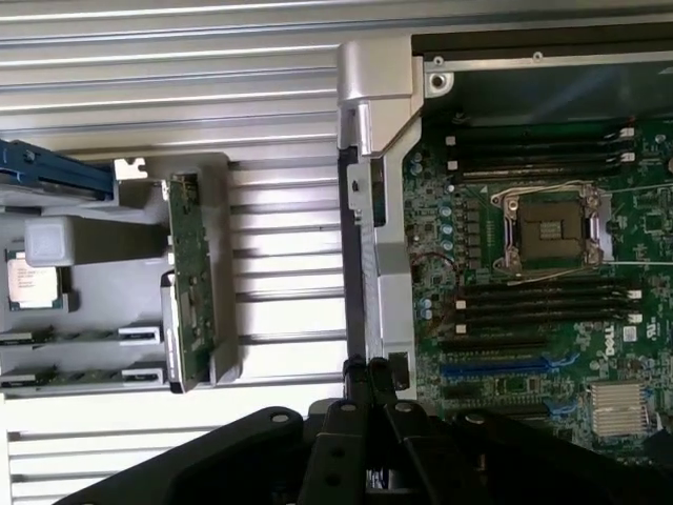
**How far does the ram seen at x=62, y=337 lie from the point of view of this shot, in cm?**
37.1 centimetres

**Compute the depth of pixel x=523, y=312 in camera coordinates. In cm, please.**
35.8 centimetres

**the depth at pixel x=365, y=66, in cm?**
20.7 centimetres

**How far off is pixel x=196, y=334 from whoever took this picture, in cm?**
32.0 centimetres

**How far is the ram seen at x=62, y=337 from pixel x=365, y=66, in cm?**
35.2 centimetres

**In this photo, does pixel x=571, y=286 lie less than 27 centimetres from the point the shot was taken from?**
no

**What's the distance to pixel x=322, y=22 from the camera position, in cm?**
36.6 centimetres

